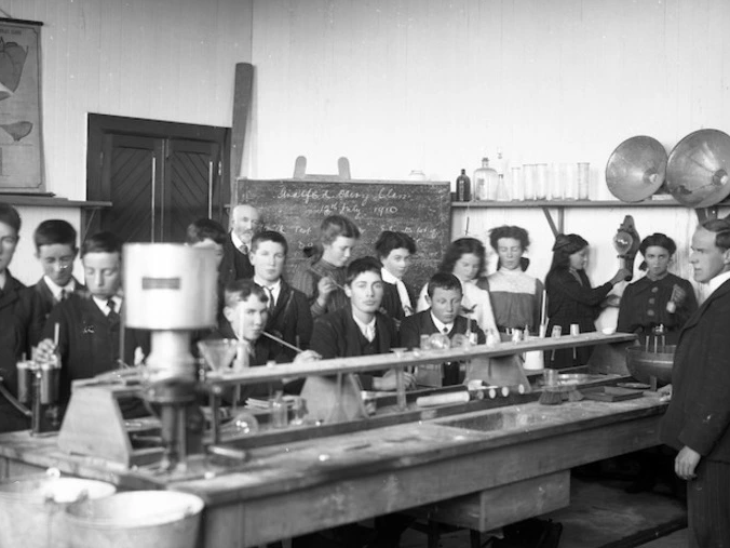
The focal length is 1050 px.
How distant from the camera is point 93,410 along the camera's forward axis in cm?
332

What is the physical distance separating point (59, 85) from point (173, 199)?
1.35 metres

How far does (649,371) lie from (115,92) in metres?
4.88

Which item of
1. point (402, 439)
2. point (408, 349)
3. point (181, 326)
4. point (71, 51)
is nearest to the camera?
point (181, 326)

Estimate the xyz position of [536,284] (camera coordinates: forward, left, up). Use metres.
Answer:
(7.18, -1.17, -0.07)

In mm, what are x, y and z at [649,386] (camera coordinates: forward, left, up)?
(5322, -1443, -569)

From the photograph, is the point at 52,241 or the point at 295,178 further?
the point at 295,178

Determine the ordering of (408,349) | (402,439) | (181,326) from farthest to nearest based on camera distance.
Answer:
(408,349), (402,439), (181,326)

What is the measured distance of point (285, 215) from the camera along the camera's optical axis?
829 centimetres

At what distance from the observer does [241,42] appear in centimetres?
921

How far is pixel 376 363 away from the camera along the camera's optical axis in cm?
397

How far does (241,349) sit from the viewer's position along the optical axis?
3.79 m

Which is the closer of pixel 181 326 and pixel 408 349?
pixel 181 326

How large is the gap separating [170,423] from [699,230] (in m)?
2.28

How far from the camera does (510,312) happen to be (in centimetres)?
699

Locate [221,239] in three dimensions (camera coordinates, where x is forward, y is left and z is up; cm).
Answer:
(583, 80, 19)

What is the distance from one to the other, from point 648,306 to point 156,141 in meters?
4.08

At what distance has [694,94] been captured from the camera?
7.18m

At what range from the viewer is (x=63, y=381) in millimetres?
3953

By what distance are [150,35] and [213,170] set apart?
48.4 inches

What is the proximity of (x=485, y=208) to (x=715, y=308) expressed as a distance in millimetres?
4105

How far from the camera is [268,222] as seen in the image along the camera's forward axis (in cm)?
827
